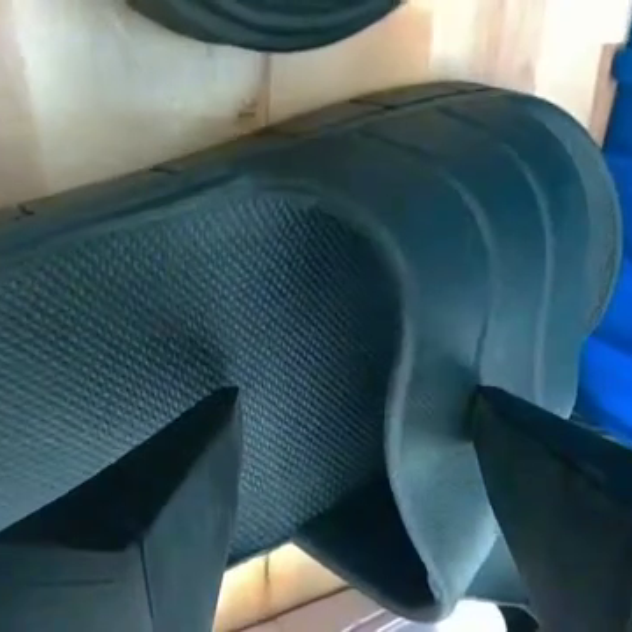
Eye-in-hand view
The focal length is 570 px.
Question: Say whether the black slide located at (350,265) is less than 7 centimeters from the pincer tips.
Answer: yes

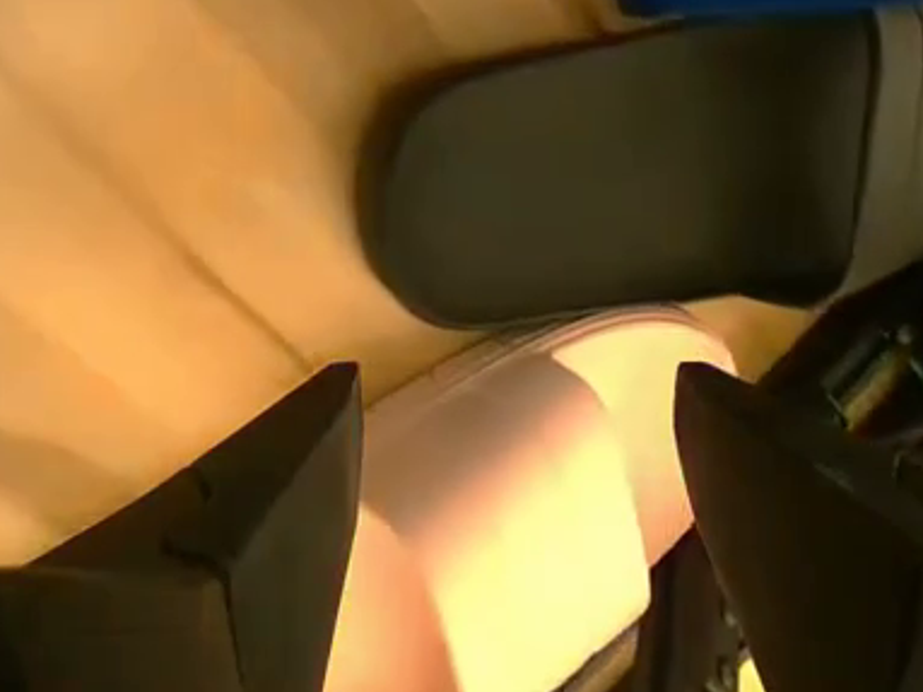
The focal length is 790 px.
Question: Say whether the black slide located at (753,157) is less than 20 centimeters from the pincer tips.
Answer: yes

